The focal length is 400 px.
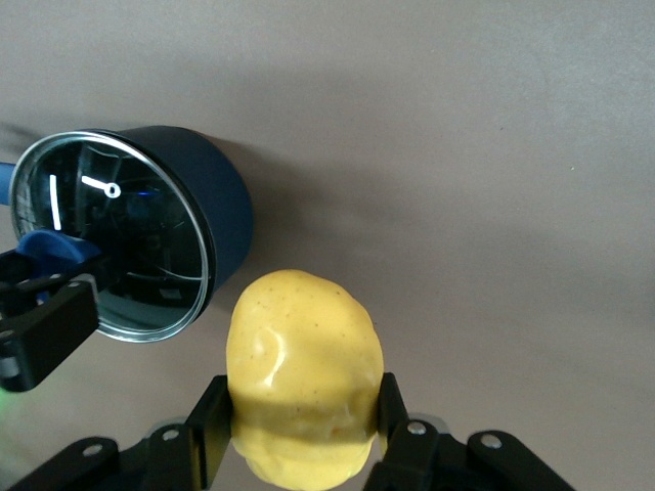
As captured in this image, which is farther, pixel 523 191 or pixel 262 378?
pixel 523 191

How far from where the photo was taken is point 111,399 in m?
0.513

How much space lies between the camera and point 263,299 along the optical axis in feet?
0.440

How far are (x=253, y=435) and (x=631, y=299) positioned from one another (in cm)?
31.5

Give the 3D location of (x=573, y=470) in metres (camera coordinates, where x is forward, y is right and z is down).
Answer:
(0.380, 0.236, 0.216)

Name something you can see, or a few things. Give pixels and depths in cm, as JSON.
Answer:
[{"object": "potato", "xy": [302, 373], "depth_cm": 12.6}]

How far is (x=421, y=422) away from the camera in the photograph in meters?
0.115

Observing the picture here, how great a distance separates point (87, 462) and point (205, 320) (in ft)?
1.101

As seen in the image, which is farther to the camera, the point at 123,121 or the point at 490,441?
the point at 123,121

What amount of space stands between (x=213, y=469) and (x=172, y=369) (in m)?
0.376

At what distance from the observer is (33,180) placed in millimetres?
285

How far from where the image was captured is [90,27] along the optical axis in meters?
0.330

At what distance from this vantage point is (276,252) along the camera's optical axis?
37.0 centimetres

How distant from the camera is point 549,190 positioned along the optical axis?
11.52 inches

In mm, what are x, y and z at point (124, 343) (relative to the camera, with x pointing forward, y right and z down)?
(468, -245, 114)

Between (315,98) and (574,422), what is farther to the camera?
(574,422)

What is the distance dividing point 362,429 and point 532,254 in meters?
0.240

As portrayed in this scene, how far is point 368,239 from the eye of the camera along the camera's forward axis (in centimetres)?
34.3
